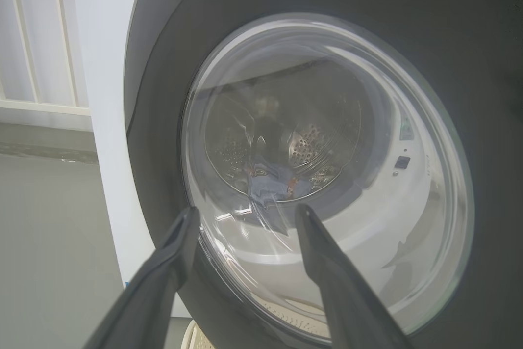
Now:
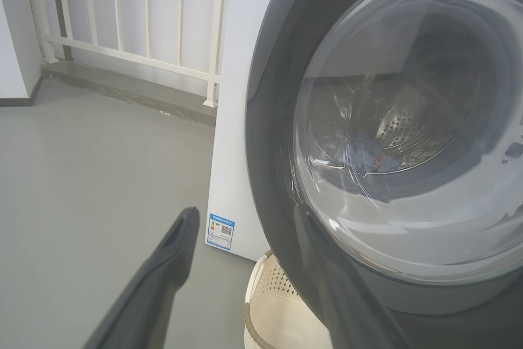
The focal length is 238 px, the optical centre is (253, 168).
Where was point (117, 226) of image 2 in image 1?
[15, 319]
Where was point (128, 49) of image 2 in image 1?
[11, 96]
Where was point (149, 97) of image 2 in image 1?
[46, 147]
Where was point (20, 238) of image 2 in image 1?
out of view
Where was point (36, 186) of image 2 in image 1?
out of view
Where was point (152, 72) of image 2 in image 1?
[47, 118]
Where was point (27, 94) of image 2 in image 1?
out of view
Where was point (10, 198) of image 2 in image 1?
out of view
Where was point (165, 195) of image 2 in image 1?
[76, 263]
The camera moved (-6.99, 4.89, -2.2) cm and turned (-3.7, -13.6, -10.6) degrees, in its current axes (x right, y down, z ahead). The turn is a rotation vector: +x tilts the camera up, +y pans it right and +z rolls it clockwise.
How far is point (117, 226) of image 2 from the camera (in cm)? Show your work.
In image 1: (15, 319)
Lens distortion: too large to triangulate
Depth by eye ≈ 63.0 cm
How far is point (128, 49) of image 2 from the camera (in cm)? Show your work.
In image 1: (11, 96)
Lens distortion: too large to triangulate
Depth by eye ≈ 102.4 cm
